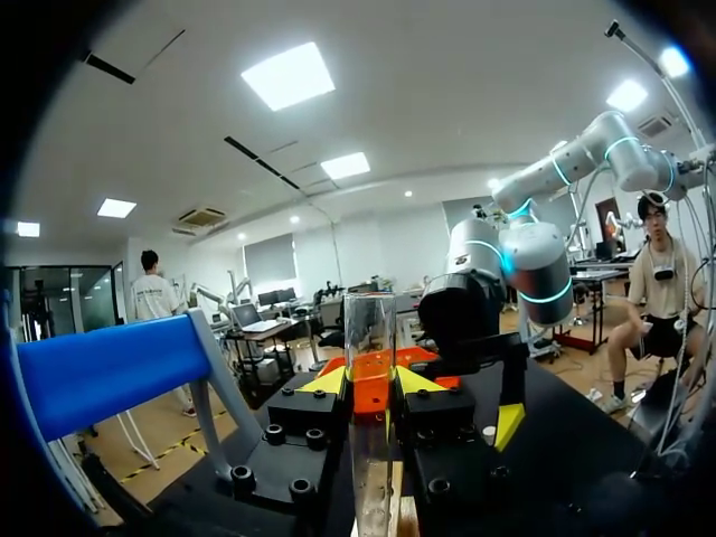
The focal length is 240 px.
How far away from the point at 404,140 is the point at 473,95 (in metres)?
1.08

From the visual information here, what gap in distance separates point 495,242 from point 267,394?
240.5 centimetres

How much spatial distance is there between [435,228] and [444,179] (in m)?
1.48

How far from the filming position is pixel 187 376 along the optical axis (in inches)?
6.49

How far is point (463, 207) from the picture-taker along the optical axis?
198.13 inches

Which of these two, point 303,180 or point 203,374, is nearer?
point 203,374

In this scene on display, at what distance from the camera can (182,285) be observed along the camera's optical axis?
3609 millimetres

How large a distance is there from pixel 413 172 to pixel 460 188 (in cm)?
133.0

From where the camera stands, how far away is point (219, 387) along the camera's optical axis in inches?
7.75

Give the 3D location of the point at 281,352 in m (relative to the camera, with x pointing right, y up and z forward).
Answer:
(-1.035, -0.846, 2.548)

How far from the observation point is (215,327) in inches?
106.73

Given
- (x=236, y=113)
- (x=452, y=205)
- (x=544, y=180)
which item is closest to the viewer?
(x=544, y=180)

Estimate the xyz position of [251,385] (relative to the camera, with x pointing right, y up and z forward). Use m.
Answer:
(-1.217, -1.074, 2.042)

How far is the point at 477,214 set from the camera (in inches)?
83.29

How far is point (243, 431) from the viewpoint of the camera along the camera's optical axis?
7.73 inches

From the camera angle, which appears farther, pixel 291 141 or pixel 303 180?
pixel 303 180

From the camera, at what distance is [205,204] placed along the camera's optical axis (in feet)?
9.46

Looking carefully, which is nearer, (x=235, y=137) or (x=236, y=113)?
(x=236, y=113)

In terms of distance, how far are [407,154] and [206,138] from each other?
2.54 meters

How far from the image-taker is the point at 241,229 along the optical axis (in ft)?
14.15

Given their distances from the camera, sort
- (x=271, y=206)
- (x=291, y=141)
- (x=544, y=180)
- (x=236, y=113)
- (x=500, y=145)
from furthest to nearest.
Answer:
(x=271, y=206), (x=500, y=145), (x=291, y=141), (x=236, y=113), (x=544, y=180)

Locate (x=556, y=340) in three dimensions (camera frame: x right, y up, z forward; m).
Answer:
(2.039, -0.659, 1.950)

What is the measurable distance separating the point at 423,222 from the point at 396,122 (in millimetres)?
3128
